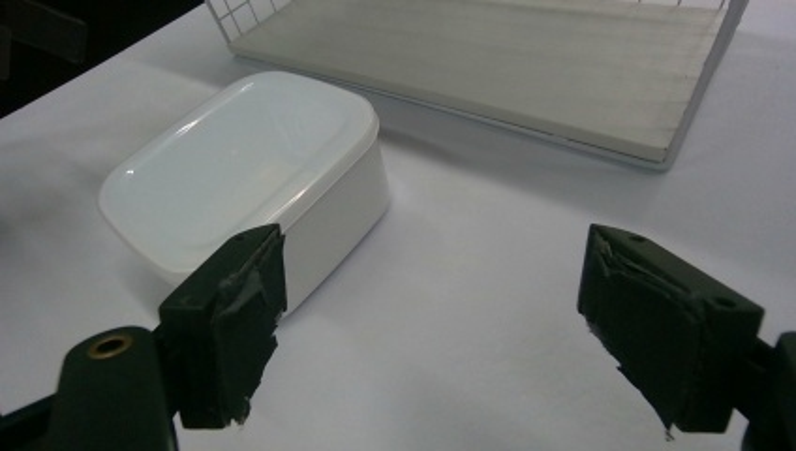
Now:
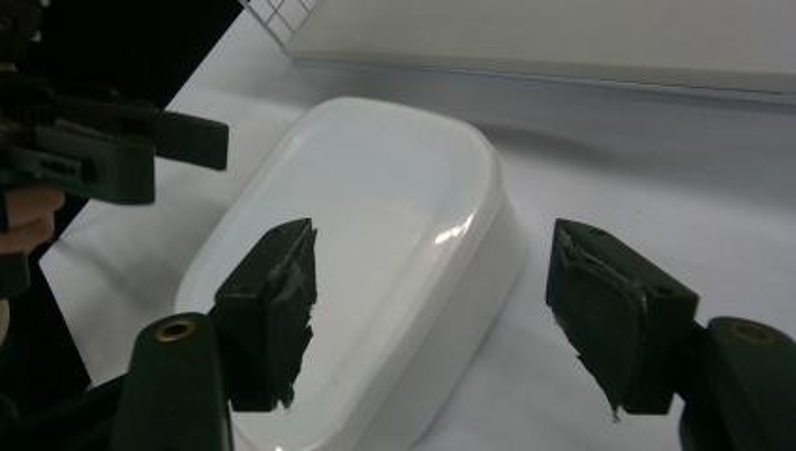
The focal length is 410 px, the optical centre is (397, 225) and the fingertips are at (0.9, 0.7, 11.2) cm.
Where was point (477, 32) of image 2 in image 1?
[388, 65]
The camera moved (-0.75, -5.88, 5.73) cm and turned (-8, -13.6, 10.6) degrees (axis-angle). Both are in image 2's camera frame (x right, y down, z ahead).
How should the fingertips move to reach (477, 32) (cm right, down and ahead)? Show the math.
Match in image 1: (388, 65)
Lens distortion: small
Corrected for the turn = (388, 65) rotated by (8, 13.6, -10.6) degrees = (451, -13)
Shift in y = -13 − 32 = -45 px
Pixels from centre = -13 − 225 = -238 px
Depth = (focal length × move down − pixels from centre × move ahead) / shift = (410 × (-5.88) − (-238) × 5.73) / (-45) = (-2410.8 − (-1363.74)) / (-45) = -1047.06 / (-45) = 23.3 cm
Right of the camera = (x − centre x) × depth / focal length = (477 − 397) × 23.3 / 410 = 4.5 cm
Down from the camera = (y − centre y) × depth / focal length = (32 − 225) × 23.3 / 410 = -11.0 cm
Offset = (right, down, depth) − fingertips = (4.5, -11.0, 23.3) − (0.9, 0.7, 11.2) = (3.6, -11.7, 12.1) cm
Would the fingertips close on that exact spot? no
